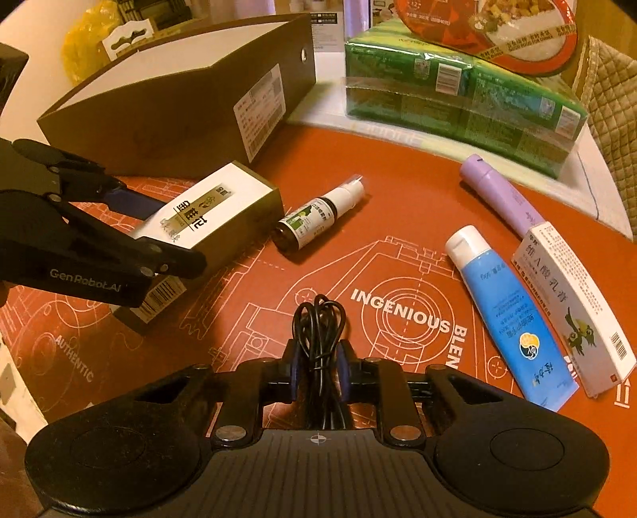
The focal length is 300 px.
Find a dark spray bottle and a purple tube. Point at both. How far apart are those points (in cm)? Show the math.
Dark spray bottle: pixel (314, 217), depth ≈ 20.4 cm
Purple tube: pixel (501, 195), depth ≈ 21.1 cm
Offset across the image ≈ 16.0 cm
Depth offset = 21.1 − 20.4 = 0.7 cm
Straight-line distance = √(offset across the image² + depth offset²) = √(16.0² + 0.7²) = 16.0 cm
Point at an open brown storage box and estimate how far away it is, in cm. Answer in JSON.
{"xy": [179, 116], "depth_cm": 20.8}
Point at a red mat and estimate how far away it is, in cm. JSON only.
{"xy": [398, 255], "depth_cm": 20.8}
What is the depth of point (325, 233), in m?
0.22
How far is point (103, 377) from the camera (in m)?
0.17
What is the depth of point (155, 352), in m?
0.18
